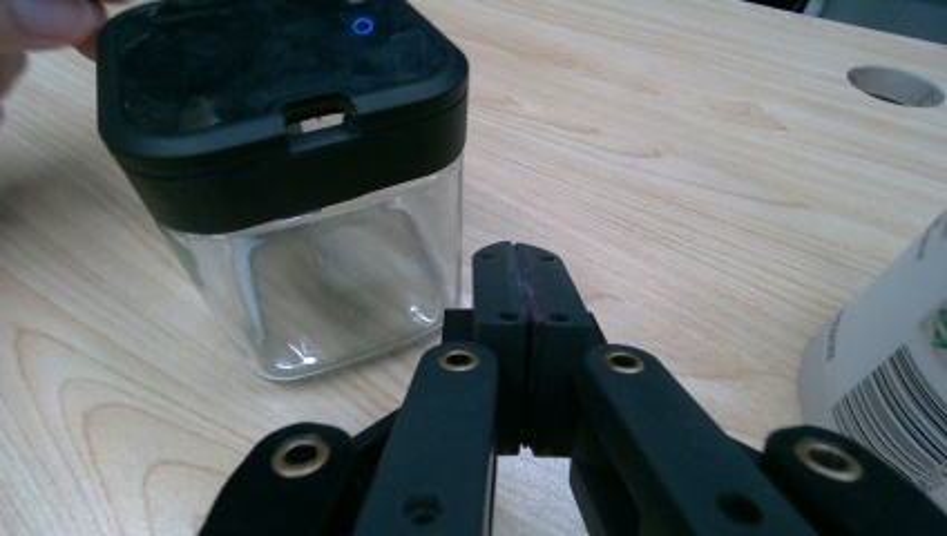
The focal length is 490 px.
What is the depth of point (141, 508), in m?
0.125
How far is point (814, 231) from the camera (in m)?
0.201
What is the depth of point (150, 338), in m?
0.159
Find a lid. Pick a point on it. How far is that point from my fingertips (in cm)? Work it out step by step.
Where the fingertips would meet: at (511, 296), depth ≈ 11.2 cm
Lid: at (228, 72), depth ≈ 10.1 cm
Forward = object depth - fingertip depth = 10.1 - 11.2 = -1.1 cm
Right of the fingertips ≈ -6.0 cm
Down from the fingertips ≈ -4.7 cm
Total distance = √(forward² + right² + down²) = √((-1.1)² + (-6.0)² + (-4.7)²) = 7.7 cm
